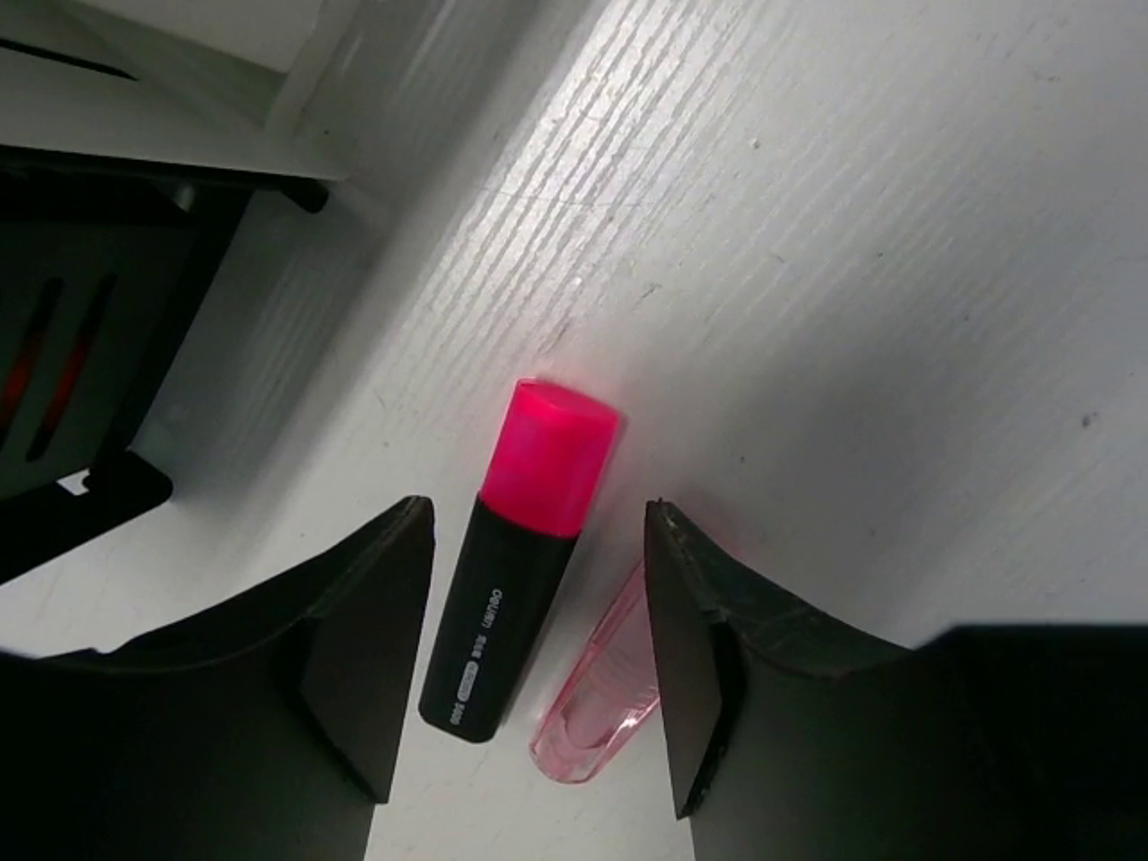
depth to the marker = 169 mm
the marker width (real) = 26 mm
